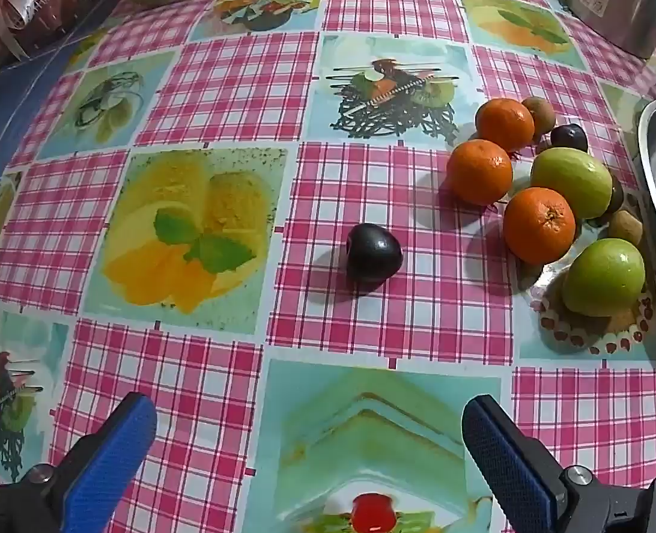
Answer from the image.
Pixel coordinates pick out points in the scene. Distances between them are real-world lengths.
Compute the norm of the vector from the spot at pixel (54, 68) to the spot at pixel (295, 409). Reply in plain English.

Around 18.5 in.

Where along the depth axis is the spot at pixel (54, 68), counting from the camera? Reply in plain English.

12.2 in, roughly.

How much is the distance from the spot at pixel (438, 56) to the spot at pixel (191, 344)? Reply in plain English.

They're about 10.6 in apart.

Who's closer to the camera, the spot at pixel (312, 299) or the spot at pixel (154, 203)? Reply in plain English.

Pretty sure it's the spot at pixel (312, 299).

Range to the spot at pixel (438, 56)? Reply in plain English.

The depth is 9.7 in.

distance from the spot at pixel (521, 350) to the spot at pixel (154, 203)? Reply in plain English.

Around 9.0 in, point to point.

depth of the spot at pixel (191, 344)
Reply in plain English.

The depth is 7.0 in.

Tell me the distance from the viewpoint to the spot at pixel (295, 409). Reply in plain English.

Its depth is about 6.4 in.

